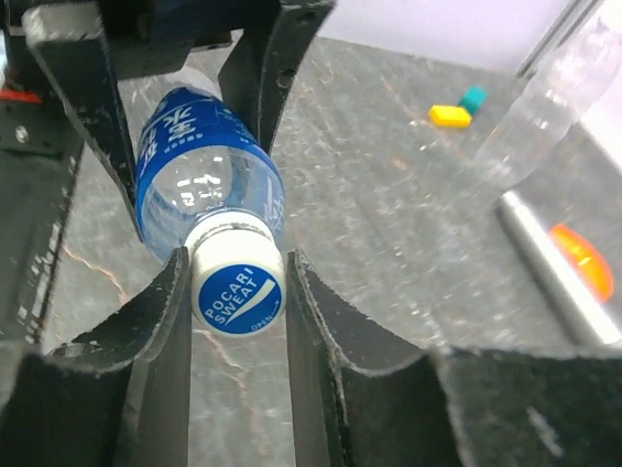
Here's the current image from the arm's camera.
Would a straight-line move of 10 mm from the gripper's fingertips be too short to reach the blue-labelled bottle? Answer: Yes.
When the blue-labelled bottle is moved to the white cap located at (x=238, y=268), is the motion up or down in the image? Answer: Down.
